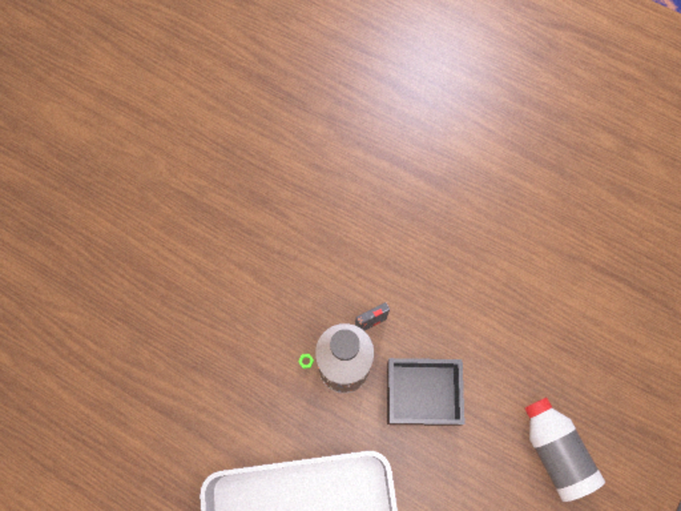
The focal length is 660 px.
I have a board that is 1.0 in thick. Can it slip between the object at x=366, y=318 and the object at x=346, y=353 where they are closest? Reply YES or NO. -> NO.
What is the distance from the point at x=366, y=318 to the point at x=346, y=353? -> 5.2 in.
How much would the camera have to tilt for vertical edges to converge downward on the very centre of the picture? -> 17°.
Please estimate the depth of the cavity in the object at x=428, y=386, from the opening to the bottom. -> 1.5 in.
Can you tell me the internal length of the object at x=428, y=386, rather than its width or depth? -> 3.1 in.
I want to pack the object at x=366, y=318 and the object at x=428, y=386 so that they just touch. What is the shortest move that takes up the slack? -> 1.9 in.
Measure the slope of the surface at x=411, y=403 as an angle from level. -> 0°.
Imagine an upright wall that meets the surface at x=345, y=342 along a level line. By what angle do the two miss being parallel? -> 90°.
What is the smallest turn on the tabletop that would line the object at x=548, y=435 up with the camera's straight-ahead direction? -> 25°.
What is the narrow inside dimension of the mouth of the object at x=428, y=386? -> 2.6 in.
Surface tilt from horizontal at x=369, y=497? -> 0°.
